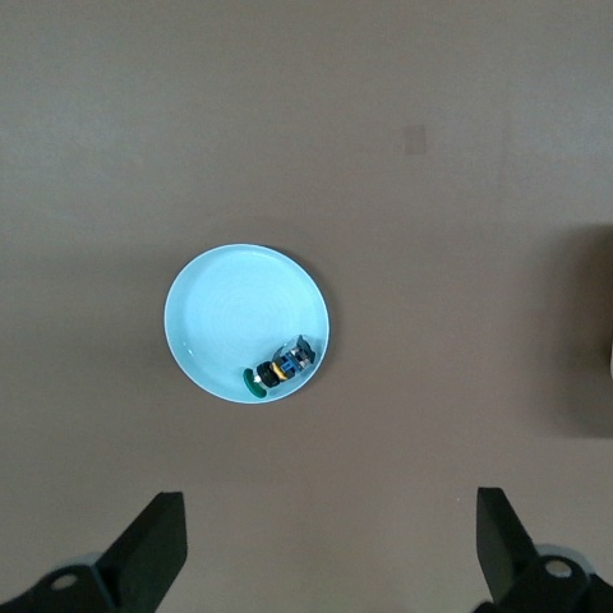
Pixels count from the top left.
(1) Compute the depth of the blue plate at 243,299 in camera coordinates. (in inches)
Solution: 22.1 in
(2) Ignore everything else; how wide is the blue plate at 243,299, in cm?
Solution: 18.5 cm
